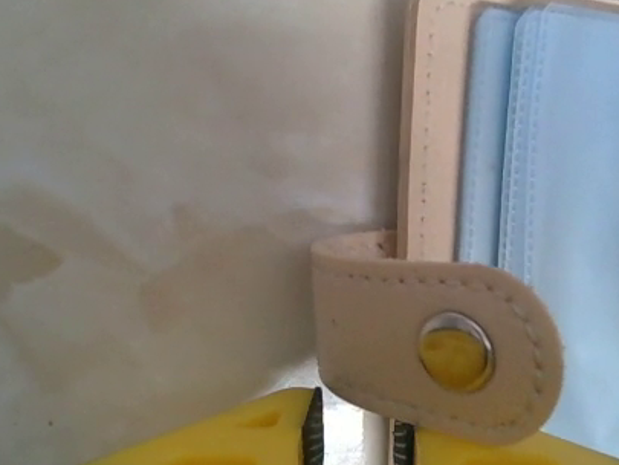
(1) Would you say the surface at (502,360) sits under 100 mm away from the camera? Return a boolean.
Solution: true
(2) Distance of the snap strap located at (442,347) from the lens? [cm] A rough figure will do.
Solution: Looks like 7 cm.
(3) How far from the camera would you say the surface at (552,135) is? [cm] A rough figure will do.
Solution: Around 11 cm.
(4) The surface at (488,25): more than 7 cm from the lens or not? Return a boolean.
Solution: true
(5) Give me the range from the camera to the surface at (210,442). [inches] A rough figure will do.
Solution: 3 in.
